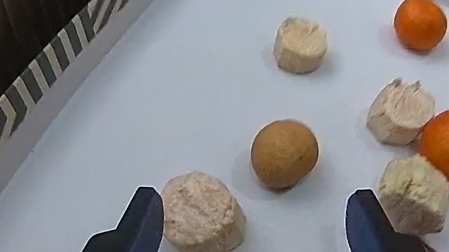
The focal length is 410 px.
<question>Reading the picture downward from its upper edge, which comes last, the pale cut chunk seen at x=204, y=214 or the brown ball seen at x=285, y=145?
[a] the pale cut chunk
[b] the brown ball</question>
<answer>a</answer>
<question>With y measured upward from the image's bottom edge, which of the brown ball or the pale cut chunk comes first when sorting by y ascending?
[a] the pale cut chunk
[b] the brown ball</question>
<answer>a</answer>
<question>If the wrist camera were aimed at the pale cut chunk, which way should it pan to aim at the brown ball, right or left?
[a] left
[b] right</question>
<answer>b</answer>
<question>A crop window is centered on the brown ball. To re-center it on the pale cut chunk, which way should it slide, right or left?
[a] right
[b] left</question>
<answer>b</answer>
